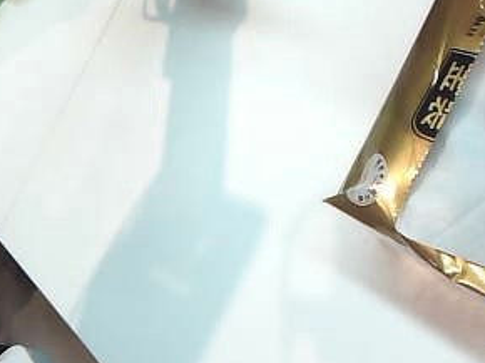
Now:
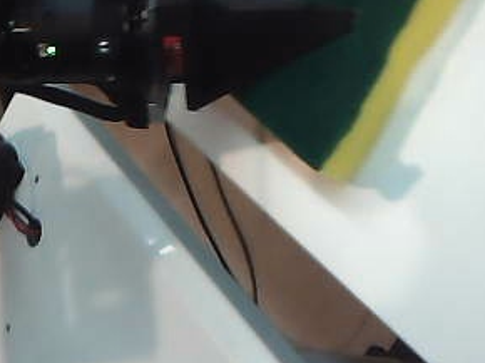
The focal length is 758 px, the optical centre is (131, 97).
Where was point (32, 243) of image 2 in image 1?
out of view
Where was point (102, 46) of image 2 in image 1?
moved
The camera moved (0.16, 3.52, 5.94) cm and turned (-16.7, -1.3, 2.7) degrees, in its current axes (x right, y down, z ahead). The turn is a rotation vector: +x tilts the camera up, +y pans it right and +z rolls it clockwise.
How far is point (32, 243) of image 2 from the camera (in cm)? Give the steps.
Match in image 1: out of view, so can't triangulate
Depth by eye: about 52.5 cm
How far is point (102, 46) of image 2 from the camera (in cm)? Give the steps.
Match in image 1: it moved, so can't triangulate
Depth by eye: about 33.5 cm
